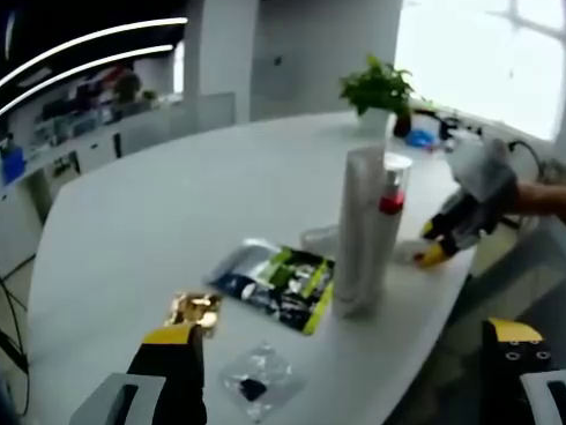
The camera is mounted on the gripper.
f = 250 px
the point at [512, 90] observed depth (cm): 119.0
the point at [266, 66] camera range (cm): 299.9
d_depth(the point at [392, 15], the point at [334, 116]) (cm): 22.6
